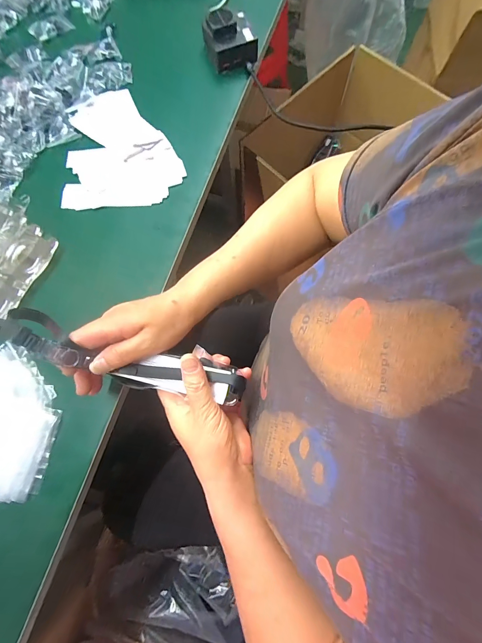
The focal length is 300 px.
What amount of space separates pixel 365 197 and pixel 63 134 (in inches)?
19.34

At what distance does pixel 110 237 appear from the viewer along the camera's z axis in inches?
18.45

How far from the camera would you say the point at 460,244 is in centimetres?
16.1

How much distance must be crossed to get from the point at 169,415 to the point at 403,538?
224mm

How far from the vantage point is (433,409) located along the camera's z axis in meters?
0.144

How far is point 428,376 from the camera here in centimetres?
15.1

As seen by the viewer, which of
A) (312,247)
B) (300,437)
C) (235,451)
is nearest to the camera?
(300,437)

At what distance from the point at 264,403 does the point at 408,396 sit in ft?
0.529

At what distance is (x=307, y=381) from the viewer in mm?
239

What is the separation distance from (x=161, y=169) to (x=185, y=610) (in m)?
0.822

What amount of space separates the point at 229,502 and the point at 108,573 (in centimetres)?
57.0

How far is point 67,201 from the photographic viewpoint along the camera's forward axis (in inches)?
18.10

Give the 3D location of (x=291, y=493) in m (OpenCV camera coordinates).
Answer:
(0.039, 0.134, 0.222)

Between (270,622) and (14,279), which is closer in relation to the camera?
(270,622)

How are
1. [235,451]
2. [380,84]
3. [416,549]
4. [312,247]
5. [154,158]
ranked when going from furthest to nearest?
[380,84], [154,158], [312,247], [235,451], [416,549]

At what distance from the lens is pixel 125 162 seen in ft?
1.545

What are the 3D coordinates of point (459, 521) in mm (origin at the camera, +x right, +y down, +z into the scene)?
(96, 88, 125)

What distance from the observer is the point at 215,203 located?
1.209 m

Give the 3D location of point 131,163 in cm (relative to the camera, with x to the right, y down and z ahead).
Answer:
(-16.7, -23.8, 47.0)

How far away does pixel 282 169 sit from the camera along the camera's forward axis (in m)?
0.936

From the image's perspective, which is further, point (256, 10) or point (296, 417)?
point (256, 10)

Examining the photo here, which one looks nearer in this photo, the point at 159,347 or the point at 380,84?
the point at 159,347

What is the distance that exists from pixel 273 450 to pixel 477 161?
24.0 cm
